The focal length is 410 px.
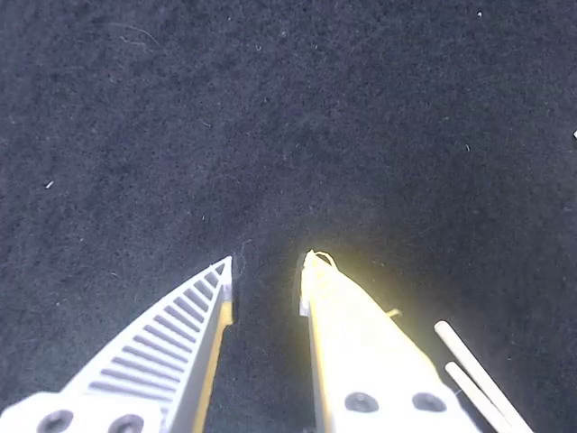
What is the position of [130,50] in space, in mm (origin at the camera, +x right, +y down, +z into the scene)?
(-56, -61, 157)

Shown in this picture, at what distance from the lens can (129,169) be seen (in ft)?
0.505

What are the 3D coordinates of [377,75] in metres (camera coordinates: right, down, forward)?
(0.040, -0.055, 0.168)

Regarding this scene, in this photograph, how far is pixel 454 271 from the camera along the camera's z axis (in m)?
0.167

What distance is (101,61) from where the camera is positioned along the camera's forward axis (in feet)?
0.511

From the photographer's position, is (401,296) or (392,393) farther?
(401,296)

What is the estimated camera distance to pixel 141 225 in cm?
15.3

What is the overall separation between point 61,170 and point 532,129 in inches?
7.50

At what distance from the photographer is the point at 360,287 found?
0.162 m

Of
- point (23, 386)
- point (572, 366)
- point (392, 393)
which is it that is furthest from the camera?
point (572, 366)

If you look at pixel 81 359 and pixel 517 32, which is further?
pixel 517 32

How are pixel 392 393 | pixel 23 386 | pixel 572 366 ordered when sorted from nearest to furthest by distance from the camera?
pixel 392 393
pixel 23 386
pixel 572 366

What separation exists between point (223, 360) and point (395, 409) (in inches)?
3.59

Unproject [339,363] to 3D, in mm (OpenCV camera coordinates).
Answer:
(13, 32, 86)

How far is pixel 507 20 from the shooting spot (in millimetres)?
177

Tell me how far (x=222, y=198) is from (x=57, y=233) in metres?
0.060

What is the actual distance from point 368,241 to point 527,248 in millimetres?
69

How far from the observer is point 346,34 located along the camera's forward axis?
0.550 ft

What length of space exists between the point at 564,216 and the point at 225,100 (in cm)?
15.0

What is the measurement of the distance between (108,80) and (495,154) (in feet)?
0.519

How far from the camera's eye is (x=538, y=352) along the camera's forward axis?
16.9cm

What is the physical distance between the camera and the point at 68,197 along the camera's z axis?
0.494ft

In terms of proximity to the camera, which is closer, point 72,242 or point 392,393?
point 392,393
